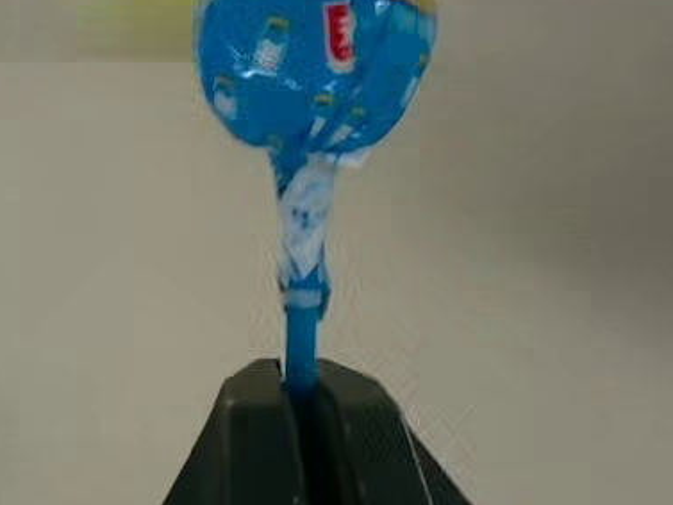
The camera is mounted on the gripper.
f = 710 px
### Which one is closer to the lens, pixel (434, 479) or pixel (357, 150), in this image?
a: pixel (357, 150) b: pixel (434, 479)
b

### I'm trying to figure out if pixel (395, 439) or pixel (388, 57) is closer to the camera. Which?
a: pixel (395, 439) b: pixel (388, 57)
a

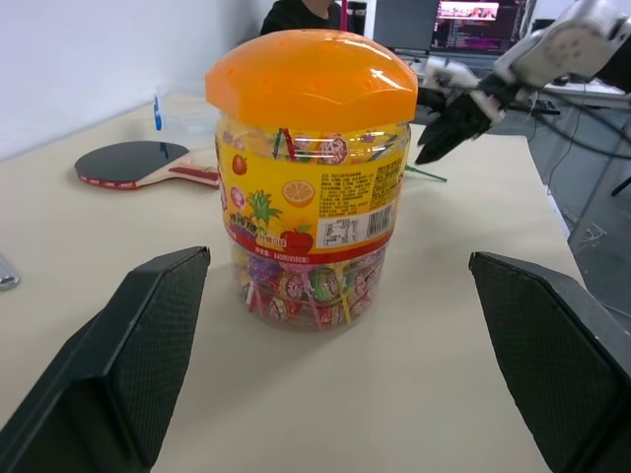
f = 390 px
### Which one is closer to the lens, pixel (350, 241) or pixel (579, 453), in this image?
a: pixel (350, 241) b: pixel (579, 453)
b

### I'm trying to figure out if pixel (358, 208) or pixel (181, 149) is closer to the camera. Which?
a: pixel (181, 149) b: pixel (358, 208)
b

